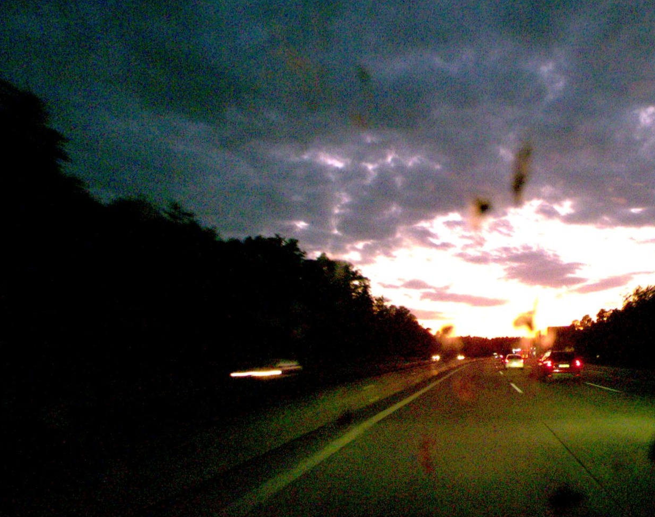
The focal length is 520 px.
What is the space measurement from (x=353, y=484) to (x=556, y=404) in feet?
33.6

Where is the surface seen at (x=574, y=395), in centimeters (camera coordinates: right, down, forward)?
(873, 474, 1697)

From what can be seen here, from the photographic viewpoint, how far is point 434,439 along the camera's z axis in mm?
8956

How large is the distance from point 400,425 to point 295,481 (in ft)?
16.9

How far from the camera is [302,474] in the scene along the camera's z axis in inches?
265

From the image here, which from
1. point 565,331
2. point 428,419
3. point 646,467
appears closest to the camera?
point 646,467

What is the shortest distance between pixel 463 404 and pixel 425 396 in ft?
12.6

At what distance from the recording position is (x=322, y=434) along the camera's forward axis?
1026cm

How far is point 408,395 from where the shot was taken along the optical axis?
64.7ft

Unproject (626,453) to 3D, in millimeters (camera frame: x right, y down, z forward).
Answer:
(4327, 2797, 6597)

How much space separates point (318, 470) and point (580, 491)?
11.6ft

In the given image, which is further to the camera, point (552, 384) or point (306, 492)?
point (552, 384)

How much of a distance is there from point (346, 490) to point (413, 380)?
2048cm

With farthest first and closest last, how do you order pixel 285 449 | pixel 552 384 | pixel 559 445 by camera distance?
pixel 552 384
pixel 285 449
pixel 559 445

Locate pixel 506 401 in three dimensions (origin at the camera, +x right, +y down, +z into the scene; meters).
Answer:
(5.50, 4.39, 15.32)

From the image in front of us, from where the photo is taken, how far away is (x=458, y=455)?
23.8ft

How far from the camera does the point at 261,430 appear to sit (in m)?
8.69

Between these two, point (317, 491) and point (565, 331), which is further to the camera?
point (565, 331)

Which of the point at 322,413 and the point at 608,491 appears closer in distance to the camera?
the point at 608,491

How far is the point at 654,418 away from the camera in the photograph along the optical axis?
10028mm

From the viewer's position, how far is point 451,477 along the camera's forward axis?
5.98 m

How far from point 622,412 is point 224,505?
1026 centimetres

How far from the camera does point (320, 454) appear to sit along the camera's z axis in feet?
26.4
